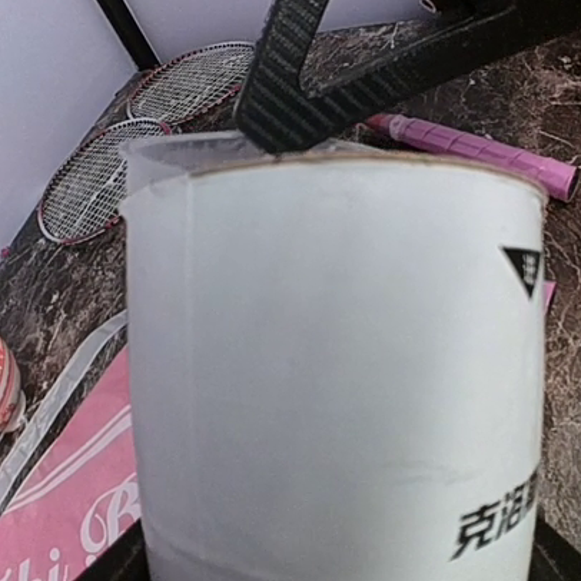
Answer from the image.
Moving straight along its axis, the tool tip reaches the level of the pink cover located at [75, 503] after 14.6 cm.
To be in line with the pink cover located at [75, 503], the fingertips should slide 19.3 cm left.
